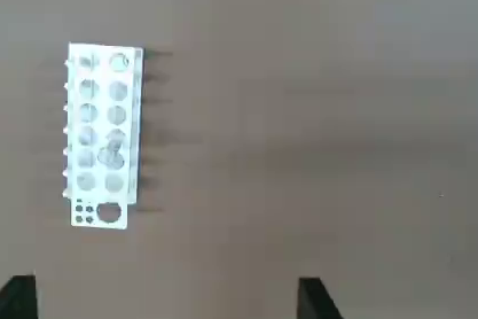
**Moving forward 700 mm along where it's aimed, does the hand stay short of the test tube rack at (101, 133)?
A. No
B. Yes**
A

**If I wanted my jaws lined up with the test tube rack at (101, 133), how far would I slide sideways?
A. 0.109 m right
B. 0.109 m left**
B

